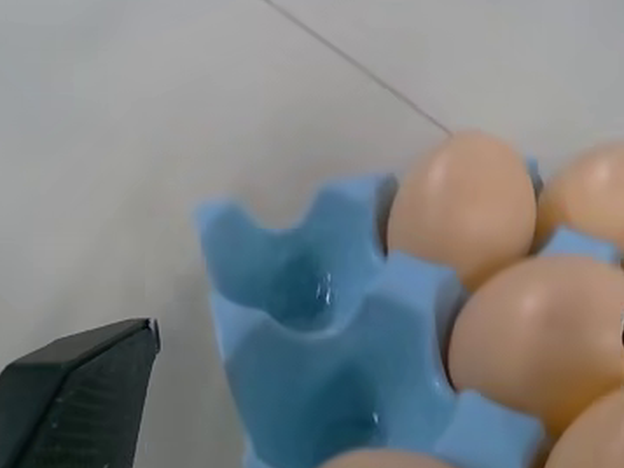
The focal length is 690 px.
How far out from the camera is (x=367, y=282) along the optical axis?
0.642 feet

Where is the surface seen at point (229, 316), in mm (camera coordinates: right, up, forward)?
(-19, -20, 165)

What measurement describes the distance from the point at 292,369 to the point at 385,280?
3.5cm

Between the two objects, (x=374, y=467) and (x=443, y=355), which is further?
(x=443, y=355)

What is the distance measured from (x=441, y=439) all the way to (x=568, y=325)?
0.134 feet

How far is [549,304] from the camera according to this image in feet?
0.532

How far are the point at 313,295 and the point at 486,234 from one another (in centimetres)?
5.4

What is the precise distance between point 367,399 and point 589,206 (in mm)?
88

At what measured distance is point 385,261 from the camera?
0.625 ft

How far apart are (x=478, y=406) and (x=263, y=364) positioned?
0.051 metres

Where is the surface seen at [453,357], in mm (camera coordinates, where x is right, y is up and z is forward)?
(35, -30, 168)

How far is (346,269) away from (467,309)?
4.2cm

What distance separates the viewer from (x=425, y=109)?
31.1cm

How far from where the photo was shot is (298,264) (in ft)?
0.690

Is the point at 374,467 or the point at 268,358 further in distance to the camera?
the point at 268,358

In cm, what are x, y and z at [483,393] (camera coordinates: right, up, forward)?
(4.0, -3.7, 15.6)

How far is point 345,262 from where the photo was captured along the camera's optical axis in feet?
0.676

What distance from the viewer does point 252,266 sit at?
20.4 centimetres

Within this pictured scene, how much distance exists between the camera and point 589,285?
0.525 feet

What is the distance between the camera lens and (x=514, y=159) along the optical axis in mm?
205
